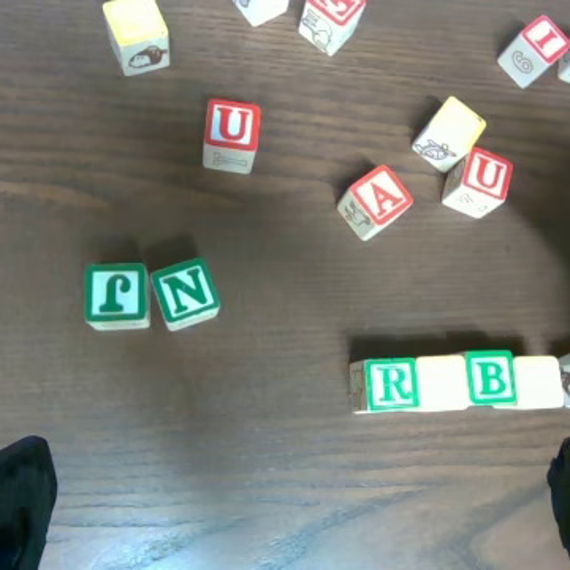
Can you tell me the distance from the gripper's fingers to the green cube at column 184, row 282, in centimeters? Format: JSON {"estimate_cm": 18.7}
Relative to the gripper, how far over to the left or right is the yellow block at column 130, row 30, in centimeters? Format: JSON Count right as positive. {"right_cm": -9.6}
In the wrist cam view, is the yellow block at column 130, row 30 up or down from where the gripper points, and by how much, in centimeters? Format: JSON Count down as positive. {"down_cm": -7.4}
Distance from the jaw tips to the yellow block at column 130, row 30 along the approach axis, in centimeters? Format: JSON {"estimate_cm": 25.7}
